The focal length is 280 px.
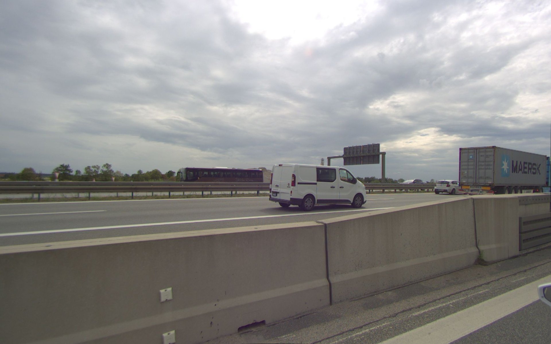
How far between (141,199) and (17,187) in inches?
208

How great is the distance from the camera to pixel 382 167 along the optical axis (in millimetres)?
57671

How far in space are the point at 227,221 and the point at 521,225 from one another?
7.15 m

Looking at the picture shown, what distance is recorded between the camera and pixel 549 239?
6.79 m

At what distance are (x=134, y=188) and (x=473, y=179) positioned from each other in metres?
23.4

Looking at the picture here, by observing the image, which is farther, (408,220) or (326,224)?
(326,224)

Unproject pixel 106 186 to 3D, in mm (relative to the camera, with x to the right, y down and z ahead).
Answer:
(-9011, 620, 14835)

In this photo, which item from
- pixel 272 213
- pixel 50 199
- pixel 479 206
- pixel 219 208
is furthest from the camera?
pixel 50 199

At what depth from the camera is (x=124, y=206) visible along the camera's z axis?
11384mm

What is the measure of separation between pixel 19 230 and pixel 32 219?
1.96 meters

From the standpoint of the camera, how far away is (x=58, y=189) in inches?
542

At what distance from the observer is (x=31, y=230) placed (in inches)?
261

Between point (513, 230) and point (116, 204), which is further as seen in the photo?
point (116, 204)

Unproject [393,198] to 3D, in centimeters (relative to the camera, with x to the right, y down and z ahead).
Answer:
(756, 152, 1836)

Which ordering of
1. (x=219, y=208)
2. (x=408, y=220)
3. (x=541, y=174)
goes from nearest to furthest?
(x=408, y=220) < (x=219, y=208) < (x=541, y=174)

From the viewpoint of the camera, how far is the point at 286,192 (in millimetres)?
11288

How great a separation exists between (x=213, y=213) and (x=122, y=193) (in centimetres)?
1197

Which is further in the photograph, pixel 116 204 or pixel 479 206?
pixel 116 204

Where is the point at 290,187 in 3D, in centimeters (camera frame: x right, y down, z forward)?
(51, 51, 1134)

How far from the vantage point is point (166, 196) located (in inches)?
641

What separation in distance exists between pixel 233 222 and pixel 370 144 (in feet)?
187

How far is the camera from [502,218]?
5.46 meters

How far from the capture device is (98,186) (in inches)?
577
